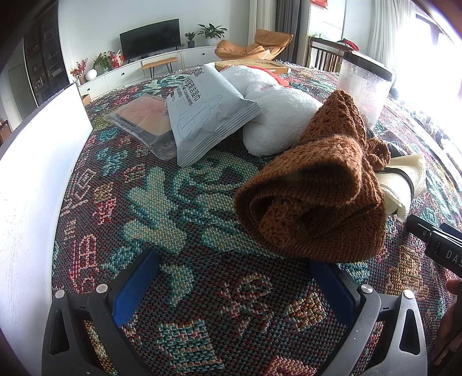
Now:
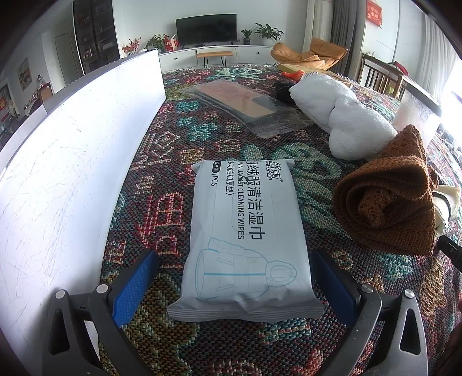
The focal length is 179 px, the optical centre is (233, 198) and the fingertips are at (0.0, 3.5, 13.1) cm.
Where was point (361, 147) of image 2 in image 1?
[279, 135]
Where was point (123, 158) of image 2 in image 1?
[51, 206]
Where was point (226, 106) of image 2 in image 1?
[137, 128]
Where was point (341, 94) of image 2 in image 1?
[252, 81]
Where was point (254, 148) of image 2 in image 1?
[157, 171]
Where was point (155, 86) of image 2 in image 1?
[75, 122]
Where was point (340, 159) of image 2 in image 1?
[260, 156]
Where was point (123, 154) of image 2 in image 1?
[51, 203]
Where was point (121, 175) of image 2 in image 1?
[52, 224]
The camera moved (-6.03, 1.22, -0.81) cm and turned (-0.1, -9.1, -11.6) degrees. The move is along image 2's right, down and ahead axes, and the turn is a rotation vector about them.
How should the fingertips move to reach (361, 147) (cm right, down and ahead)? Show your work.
Match in image 1: (279, 135)
Lens distortion: too large to triangulate
Depth ≈ 13.8 cm
Right of the camera ≈ 12.8 cm
Down from the camera ≈ -5.1 cm
Offset = (right, down, depth) - fingertips = (12.8, -5.1, 13.8) - (0.0, 3.5, 13.1) = (12.8, -8.6, 0.7) cm
Is that point where the fingertips would close? no
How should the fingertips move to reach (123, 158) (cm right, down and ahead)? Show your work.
Match in image 1: (51, 206)
Lens distortion: too large to triangulate
Depth ≈ 14.7 cm
Right of the camera ≈ -10.8 cm
Down from the camera ≈ -4.0 cm
Offset = (right, down, depth) - fingertips = (-10.8, -4.0, 14.7) - (0.0, 3.5, 13.1) = (-10.8, -7.5, 1.6) cm
Is that point where the fingertips would close? no
